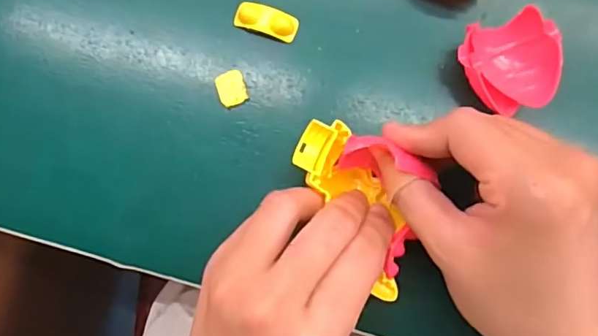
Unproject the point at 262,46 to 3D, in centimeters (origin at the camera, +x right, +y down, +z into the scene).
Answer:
(-1.9, -6.4, 26.7)

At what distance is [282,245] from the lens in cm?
21.1

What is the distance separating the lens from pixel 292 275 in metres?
0.202

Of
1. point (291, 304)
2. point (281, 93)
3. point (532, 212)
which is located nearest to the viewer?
point (532, 212)

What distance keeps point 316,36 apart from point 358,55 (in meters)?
0.024

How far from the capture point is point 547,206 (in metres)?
0.176

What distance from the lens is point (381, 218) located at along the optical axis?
24.0cm

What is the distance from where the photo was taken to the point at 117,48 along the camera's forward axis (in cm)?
26.7

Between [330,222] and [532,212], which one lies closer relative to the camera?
[532,212]

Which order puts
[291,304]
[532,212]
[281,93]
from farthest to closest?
[281,93] > [291,304] > [532,212]

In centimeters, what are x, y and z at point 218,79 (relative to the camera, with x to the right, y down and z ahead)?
(-4.1, -4.6, 26.4)

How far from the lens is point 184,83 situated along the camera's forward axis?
265 mm

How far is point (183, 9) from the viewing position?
0.885ft

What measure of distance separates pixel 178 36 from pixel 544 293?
20.3 centimetres

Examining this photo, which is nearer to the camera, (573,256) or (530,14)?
(573,256)

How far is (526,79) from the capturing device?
246 mm

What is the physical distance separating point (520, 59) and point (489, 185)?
3.65 inches

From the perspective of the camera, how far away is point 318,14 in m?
0.269

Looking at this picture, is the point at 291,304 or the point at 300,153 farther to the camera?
the point at 300,153

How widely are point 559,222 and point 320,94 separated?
129 mm

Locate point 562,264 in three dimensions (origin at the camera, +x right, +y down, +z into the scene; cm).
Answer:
(8.7, 3.1, 18.0)

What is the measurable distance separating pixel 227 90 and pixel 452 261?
0.134 meters

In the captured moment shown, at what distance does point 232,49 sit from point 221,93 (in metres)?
0.025
